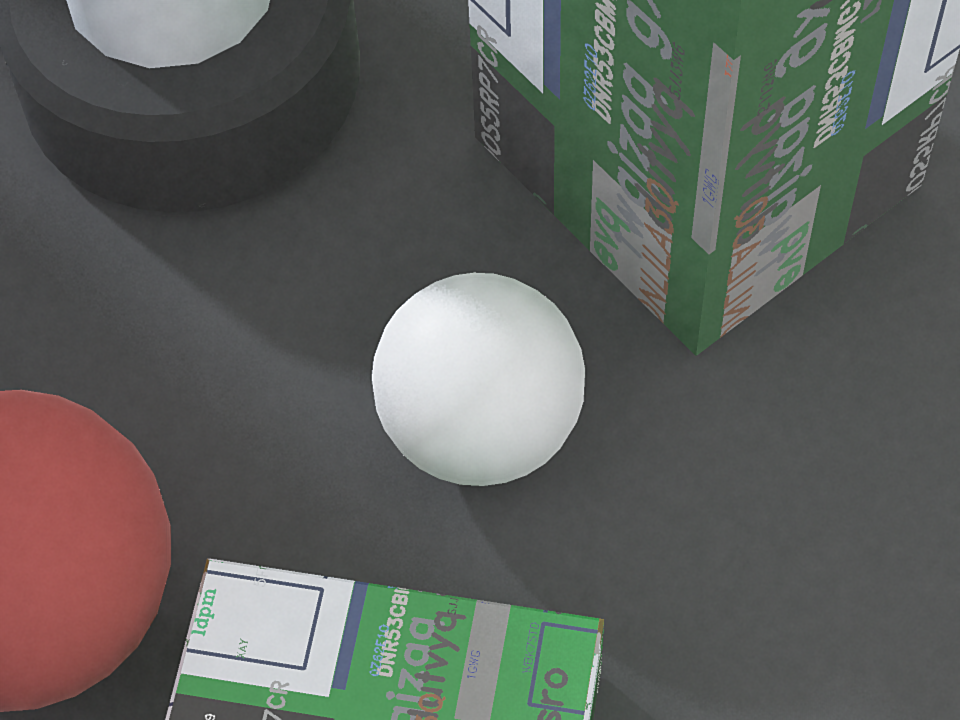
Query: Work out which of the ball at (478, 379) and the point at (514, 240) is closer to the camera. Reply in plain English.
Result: the ball at (478, 379)
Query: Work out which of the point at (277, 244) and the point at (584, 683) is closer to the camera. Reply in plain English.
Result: the point at (584, 683)
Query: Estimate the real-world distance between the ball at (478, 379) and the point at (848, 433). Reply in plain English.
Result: Just about 3.4 inches.
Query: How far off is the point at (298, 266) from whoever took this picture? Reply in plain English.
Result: Close to 18.5 inches.
